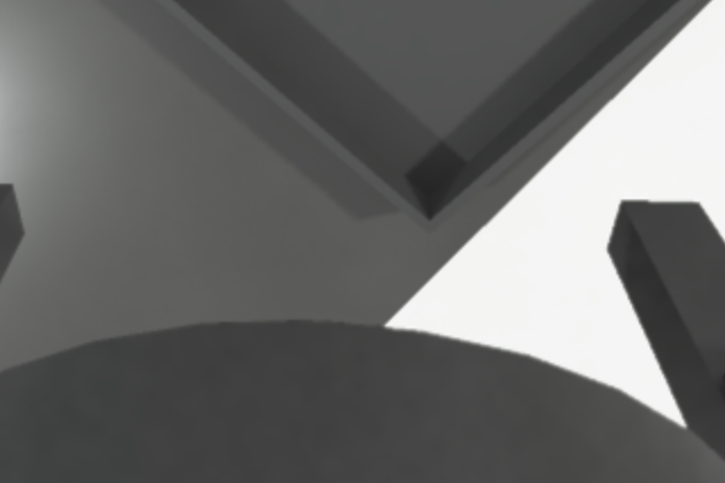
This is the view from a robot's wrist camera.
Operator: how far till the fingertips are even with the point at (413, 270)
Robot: 4.3 inches.
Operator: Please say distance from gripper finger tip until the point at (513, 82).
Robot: 5.3 inches.
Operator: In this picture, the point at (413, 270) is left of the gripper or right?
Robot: Right.
